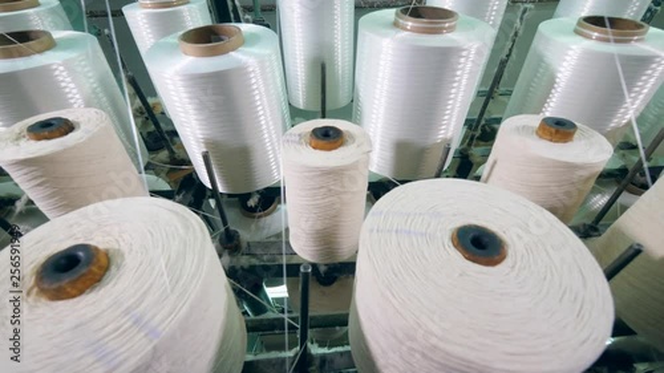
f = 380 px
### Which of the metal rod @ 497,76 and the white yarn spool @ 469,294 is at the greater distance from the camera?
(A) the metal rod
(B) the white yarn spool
A

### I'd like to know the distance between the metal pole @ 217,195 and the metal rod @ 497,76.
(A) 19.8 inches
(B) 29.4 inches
A

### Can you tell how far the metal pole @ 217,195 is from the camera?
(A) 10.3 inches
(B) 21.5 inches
B

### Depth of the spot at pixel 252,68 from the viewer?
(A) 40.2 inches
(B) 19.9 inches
B

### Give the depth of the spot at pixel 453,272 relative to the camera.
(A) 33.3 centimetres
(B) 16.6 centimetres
A

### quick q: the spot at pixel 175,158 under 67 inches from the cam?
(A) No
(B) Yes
B

